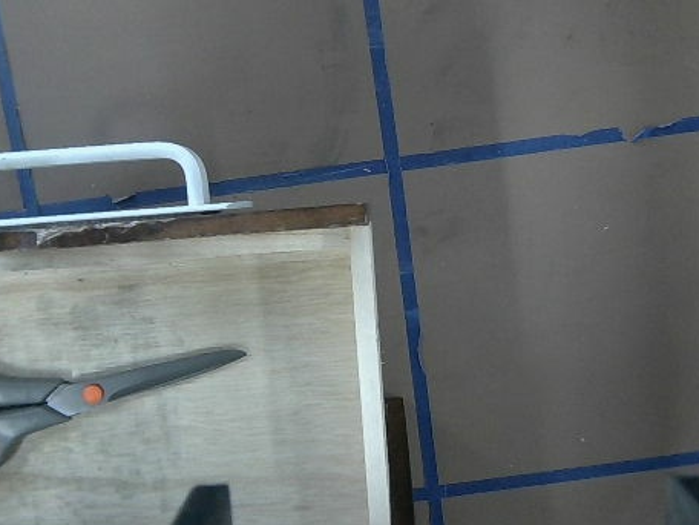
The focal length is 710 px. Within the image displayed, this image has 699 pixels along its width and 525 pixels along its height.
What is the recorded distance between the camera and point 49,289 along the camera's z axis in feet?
1.220

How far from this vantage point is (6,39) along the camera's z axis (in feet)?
1.528

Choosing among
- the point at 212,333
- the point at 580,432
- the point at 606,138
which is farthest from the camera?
the point at 580,432

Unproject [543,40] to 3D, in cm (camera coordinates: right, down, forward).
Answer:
(12.6, -14.4, 44.8)

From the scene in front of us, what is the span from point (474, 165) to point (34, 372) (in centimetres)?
28.7

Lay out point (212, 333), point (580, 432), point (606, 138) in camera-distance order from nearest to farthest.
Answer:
point (212, 333)
point (606, 138)
point (580, 432)

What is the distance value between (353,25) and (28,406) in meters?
0.290

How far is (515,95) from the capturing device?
45.6 centimetres

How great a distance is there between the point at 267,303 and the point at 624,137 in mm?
265

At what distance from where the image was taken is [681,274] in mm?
475

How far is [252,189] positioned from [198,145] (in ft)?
0.149

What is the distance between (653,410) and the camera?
496mm

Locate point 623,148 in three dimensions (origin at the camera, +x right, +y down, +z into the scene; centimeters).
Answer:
(18.2, -7.6, 45.9)

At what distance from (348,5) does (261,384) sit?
9.66 inches

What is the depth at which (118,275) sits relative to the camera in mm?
369

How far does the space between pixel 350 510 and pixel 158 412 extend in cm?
11.1

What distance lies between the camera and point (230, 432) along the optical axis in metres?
0.372

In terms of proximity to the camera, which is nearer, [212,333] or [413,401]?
[212,333]

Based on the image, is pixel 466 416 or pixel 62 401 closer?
pixel 62 401

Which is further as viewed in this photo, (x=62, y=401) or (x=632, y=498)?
(x=632, y=498)

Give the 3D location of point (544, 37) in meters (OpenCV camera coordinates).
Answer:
(0.127, -0.146, 0.447)

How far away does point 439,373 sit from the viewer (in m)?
0.499

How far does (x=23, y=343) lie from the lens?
0.376 metres
